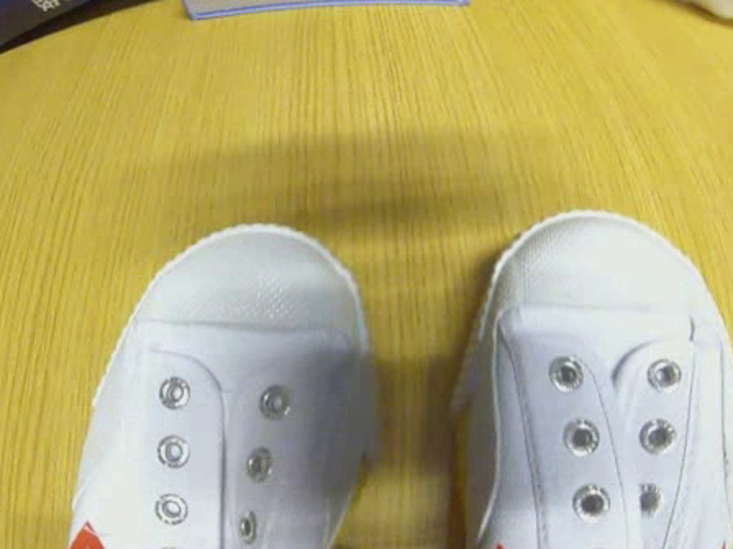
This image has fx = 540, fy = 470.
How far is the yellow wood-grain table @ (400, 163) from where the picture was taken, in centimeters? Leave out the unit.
21.9
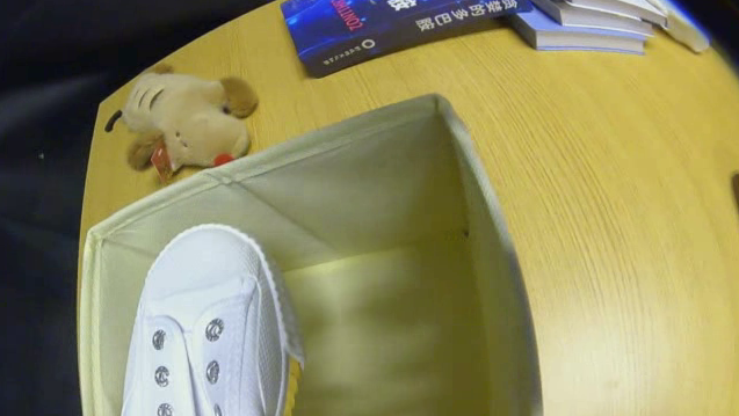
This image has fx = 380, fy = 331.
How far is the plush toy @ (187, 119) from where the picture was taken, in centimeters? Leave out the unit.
36.2
